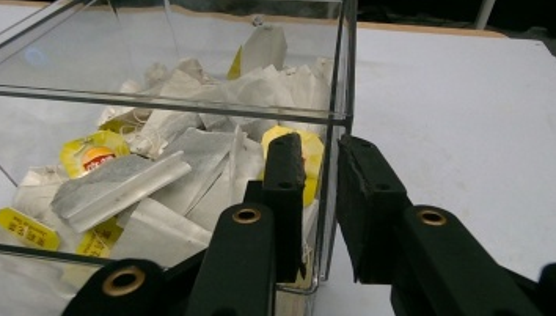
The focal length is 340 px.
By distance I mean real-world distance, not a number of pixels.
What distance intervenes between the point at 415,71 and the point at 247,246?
0.316 meters

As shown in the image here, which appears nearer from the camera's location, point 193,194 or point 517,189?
point 193,194

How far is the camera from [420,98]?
0.974ft

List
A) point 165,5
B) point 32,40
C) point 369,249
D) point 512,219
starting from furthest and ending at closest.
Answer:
point 165,5 → point 512,219 → point 32,40 → point 369,249

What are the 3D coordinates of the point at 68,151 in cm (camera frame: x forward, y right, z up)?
(15.1, -9.1, 0.3)

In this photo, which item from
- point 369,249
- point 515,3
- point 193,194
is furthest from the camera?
point 515,3

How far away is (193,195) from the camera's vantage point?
0.376 feet

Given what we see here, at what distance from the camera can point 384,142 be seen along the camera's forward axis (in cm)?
25.9

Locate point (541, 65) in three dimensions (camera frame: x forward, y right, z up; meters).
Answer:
(0.328, 0.264, 0.093)

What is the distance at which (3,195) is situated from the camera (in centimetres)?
23.7

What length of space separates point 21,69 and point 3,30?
0.360 meters

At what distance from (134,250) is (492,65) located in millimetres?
365

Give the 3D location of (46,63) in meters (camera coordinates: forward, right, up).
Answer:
(0.169, -0.113, 0.046)

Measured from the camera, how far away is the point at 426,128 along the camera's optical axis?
26.9 centimetres

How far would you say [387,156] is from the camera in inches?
9.77

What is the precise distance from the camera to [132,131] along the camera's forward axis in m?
0.181

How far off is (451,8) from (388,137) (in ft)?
6.313

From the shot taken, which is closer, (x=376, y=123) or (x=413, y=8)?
(x=376, y=123)

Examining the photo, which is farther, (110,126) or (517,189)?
(517,189)

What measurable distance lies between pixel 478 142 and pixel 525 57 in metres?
0.161

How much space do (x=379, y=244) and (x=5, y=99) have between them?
0.512 feet

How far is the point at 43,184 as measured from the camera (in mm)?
151

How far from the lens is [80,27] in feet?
0.626
